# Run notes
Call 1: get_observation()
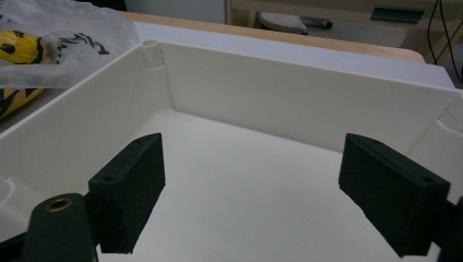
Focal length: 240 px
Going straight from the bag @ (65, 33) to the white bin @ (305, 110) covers 30.0 centimetres.
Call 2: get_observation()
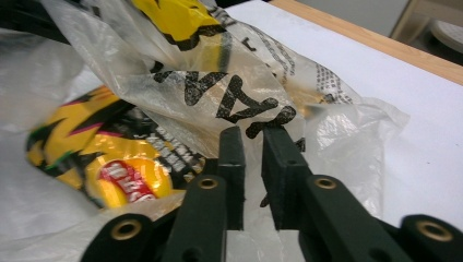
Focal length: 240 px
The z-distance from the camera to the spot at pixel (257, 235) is 17.7 centimetres.
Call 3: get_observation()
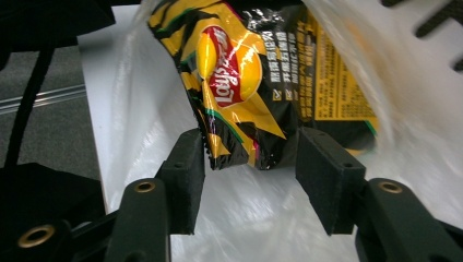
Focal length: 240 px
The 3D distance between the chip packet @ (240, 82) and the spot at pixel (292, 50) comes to 5.4 centimetres.
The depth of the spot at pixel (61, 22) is 19.2 centimetres.
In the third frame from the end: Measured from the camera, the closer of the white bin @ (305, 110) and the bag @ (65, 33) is the white bin.
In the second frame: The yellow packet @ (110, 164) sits 14.0 centimetres from the camera.
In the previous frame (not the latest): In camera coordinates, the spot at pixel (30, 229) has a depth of 17.8 centimetres.
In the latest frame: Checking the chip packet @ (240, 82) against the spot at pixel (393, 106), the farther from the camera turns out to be the spot at pixel (393, 106).
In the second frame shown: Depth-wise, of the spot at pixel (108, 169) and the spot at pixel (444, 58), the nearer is the spot at pixel (108, 169).
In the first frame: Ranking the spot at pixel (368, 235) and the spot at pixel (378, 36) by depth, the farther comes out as the spot at pixel (378, 36).
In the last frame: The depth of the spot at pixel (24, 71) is 117.4 centimetres.
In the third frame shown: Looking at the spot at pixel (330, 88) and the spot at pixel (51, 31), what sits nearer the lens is the spot at pixel (330, 88).
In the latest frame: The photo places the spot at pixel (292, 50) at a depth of 14.6 centimetres.
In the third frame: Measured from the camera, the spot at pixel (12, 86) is 110.5 centimetres away.
